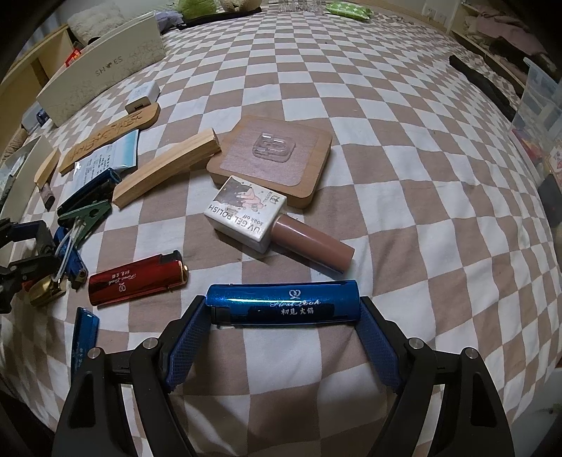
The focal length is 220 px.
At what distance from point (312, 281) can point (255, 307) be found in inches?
1.42

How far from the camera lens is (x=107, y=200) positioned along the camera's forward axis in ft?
0.432

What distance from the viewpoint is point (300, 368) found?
0.098 metres

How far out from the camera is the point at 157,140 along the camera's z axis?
16.3cm

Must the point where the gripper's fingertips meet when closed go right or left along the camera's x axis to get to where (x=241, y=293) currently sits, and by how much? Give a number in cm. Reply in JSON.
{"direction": "left", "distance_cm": 2.2}

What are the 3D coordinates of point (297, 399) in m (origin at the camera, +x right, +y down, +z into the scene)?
(0.007, 0.081, 0.090)

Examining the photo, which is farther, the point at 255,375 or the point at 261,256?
the point at 261,256

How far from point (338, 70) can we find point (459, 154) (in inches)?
7.30

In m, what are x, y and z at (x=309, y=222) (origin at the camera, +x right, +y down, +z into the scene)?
(0.016, -0.012, 0.131)

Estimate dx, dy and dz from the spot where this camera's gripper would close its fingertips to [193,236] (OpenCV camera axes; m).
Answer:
(-0.058, -0.040, 0.001)

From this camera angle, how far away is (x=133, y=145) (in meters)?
0.156

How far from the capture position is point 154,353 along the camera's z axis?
6.3 cm

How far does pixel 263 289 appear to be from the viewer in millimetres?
107

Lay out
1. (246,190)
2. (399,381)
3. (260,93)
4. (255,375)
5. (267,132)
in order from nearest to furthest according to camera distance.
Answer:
(399,381) < (255,375) < (246,190) < (267,132) < (260,93)

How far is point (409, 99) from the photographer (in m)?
0.195

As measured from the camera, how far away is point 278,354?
0.102 m

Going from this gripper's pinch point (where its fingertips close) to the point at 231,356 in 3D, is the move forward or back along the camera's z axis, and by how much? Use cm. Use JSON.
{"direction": "back", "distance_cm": 2.8}

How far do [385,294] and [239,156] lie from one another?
0.127 m

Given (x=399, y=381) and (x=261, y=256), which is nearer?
(x=399, y=381)

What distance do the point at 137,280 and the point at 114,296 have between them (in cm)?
2.4

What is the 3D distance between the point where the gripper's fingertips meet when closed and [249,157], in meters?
0.096

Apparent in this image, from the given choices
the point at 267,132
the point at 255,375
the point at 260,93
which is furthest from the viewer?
the point at 260,93

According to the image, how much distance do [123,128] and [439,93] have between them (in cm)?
44.4

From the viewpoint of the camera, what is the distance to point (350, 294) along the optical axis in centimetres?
10.3

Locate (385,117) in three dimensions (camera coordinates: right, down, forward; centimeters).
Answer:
(10.3, -12.5, 17.4)

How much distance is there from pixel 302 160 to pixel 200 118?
118mm
